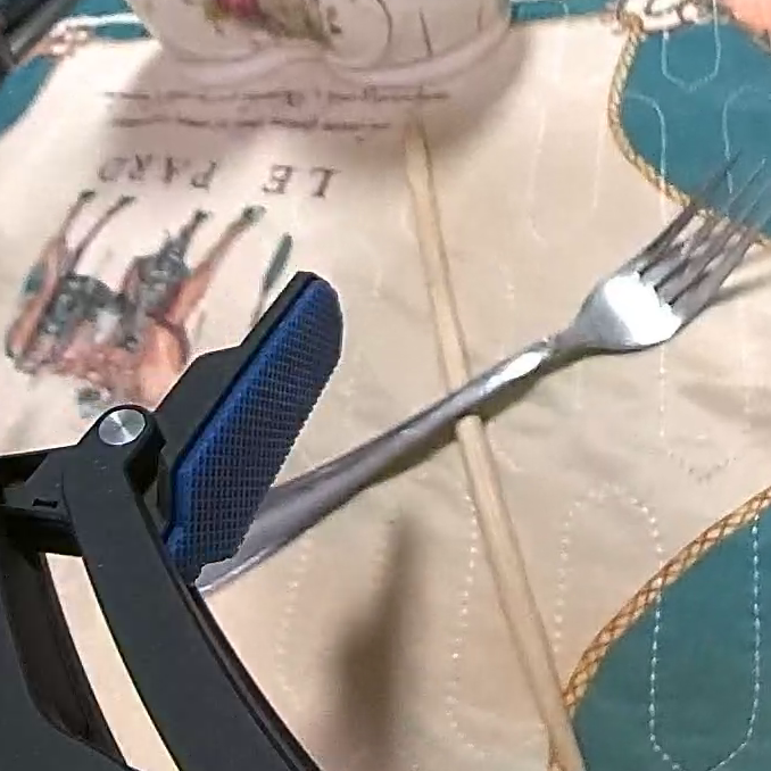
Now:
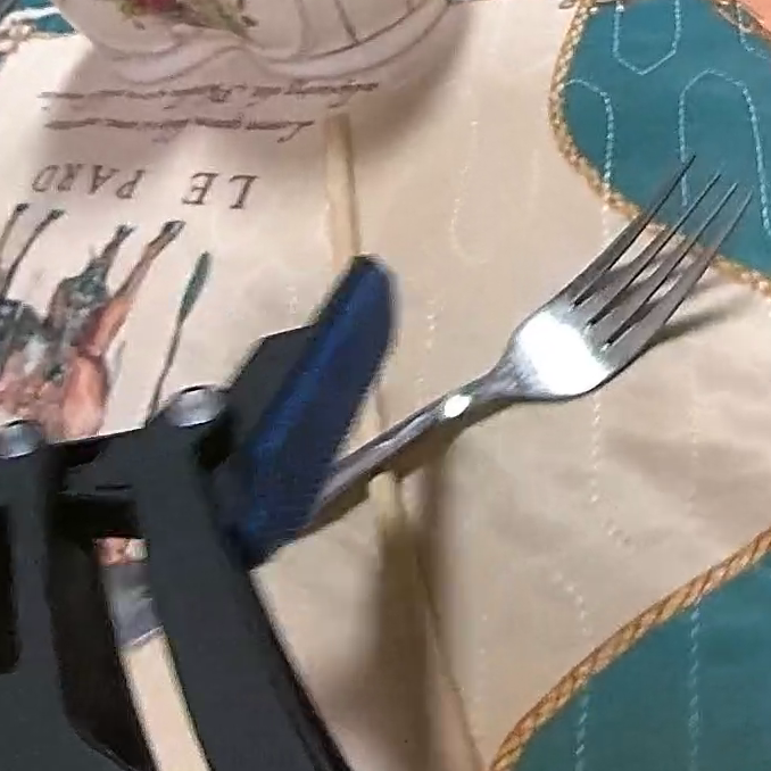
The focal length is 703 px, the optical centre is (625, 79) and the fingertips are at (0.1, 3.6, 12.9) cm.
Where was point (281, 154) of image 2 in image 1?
[360, 150]
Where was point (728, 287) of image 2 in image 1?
[770, 259]
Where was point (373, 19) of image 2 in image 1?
[449, 36]
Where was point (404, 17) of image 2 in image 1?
[474, 36]
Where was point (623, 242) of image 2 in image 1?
[679, 224]
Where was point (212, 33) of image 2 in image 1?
[290, 42]
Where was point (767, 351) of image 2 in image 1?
out of view
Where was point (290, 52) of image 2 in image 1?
[370, 61]
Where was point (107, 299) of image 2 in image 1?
[185, 275]
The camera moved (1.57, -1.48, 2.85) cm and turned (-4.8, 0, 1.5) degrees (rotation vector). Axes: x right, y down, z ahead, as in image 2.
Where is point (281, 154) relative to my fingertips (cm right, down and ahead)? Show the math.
Same point in image 1: (360, 150)
Lens distortion: too large to triangulate
Depth by eye ≈ 19.1 cm
Right of the camera ≈ -10.3 cm
Down from the camera ≈ 2.2 cm
Offset = (right, down, depth) - fingertips = (-10.3, 2.2, 19.1) - (0.1, 3.6, 12.9) = (-10.4, -1.4, 6.2) cm
If I closed now, would that point be between the fingertips? no
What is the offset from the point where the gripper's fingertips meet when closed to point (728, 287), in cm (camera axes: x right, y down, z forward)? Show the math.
Same point in image 1: (770, 259)
Lens distortion: small
Without the rotation = (770, 259) rotated by (4.8, 0, -1.5) degrees = (771, 194)
Disparity in y = 194 - 287 = -93 px
Pixels from centre = 194 - 79 = 115 px
Depth = (focal length · move down - pixels from centre · move ahead) / disparity = (703 · (-1.48) - 115 · 2.85) / (-93) = (-1040.44 - 327.75) / (-93) = -1368.19 / (-93) = 14.7 cm
Right of the camera ≈ 2.2 cm
Down from the camera ≈ 4.5 cm
Offset = (right, down, depth) - fingertips = (2.2, 4.5, 14.7) - (0.1, 3.6, 12.9) = (2.1, 0.9, 1.8) cm
If I closed now, would that point be between the fingertips? maybe
